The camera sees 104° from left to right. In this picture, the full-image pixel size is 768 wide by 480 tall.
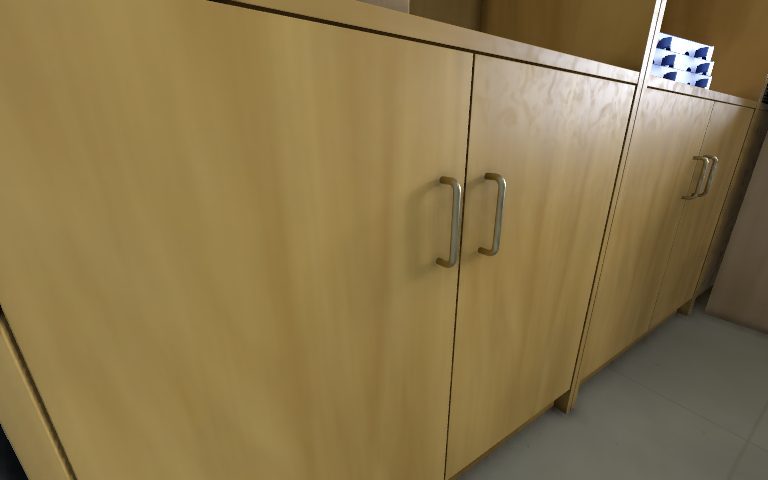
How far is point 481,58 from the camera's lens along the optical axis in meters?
0.322

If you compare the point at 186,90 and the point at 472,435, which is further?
the point at 472,435

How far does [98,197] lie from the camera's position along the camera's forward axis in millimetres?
191

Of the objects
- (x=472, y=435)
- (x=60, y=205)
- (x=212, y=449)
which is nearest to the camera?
(x=60, y=205)

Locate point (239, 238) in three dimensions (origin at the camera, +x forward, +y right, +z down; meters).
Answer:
(0.241, -0.115, -0.001)

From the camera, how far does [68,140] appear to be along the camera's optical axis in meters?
0.178

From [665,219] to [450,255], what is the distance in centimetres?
73.7

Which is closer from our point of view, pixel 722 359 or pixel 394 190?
pixel 394 190

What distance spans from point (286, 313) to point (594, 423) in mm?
787

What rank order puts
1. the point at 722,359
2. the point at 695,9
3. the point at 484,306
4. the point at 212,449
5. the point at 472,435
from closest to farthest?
the point at 212,449 → the point at 484,306 → the point at 472,435 → the point at 722,359 → the point at 695,9

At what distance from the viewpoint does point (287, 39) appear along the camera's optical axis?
0.224 meters

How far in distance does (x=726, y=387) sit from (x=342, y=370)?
3.513ft

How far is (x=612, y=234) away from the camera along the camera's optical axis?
1.963 feet

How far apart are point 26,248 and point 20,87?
0.091 meters

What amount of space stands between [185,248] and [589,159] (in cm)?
56.1

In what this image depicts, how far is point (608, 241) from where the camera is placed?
59.7 cm

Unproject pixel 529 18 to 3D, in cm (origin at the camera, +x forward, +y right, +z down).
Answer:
(63.5, 30.5, -46.5)

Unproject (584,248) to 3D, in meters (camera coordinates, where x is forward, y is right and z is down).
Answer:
(0.555, 0.368, 0.016)

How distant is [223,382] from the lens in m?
0.264

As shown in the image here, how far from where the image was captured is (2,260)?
0.176 meters

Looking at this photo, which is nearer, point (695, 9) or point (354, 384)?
point (354, 384)

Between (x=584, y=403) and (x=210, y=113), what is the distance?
3.115ft

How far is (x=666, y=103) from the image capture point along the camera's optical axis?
22.90 inches
